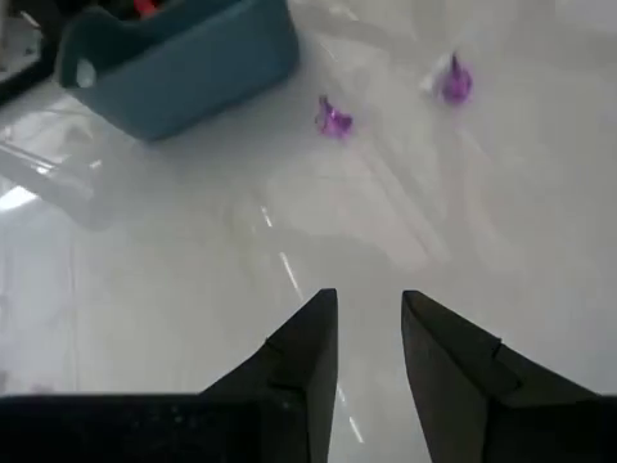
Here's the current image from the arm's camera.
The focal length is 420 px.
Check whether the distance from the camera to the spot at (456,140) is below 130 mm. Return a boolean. false
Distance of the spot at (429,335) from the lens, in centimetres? The depth of the spot at (429,335) is 8.1 cm.
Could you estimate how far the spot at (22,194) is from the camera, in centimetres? From where the picture was taken, the spot at (22,194) is about 33.1 cm away.
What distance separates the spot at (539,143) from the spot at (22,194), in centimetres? In the real scene, the spot at (539,143) and the spot at (22,194) are separated by 35.8 cm, point to point.
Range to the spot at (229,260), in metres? The spot at (229,260) is at a depth of 0.225 m.
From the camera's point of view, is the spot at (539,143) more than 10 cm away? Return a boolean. true
